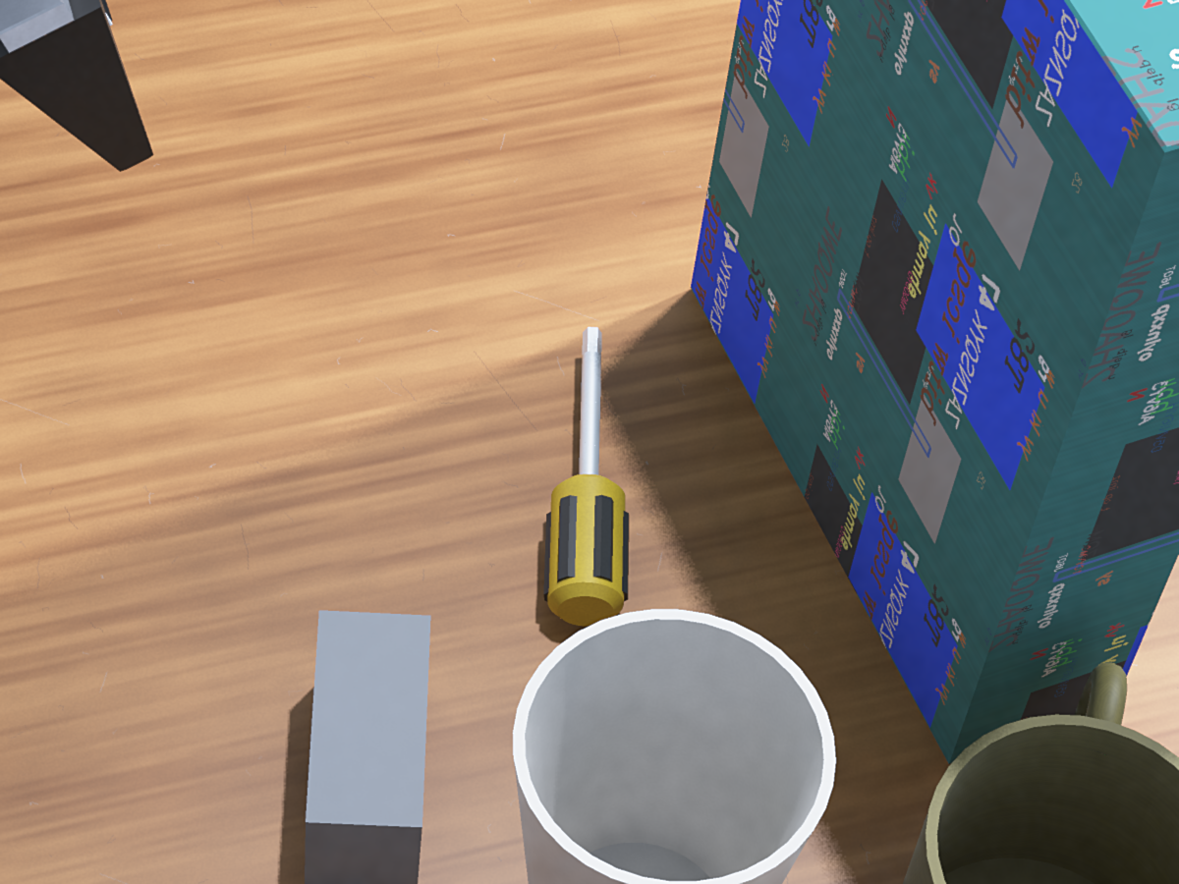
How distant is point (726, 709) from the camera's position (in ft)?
2.827

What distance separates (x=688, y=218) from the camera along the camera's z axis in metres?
1.056

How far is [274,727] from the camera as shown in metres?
0.933

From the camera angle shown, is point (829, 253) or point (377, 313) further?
point (377, 313)

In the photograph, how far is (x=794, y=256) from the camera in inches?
37.19

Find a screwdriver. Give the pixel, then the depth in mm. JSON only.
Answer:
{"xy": [588, 520], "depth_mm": 955}

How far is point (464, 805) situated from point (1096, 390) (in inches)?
9.44

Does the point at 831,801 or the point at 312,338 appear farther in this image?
the point at 312,338

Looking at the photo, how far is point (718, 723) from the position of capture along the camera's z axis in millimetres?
867

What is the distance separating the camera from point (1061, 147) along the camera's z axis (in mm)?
762

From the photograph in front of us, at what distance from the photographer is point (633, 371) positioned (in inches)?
40.08

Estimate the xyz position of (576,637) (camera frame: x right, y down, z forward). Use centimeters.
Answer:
(-0.3, 5.1, 83.5)

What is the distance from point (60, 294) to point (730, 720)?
286mm

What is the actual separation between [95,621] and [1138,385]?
1.078 ft

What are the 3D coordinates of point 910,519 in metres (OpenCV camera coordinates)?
(0.092, 0.022, 0.917)

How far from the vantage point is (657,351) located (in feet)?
3.358

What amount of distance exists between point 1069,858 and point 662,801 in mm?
120

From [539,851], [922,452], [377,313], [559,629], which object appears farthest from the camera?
[377,313]
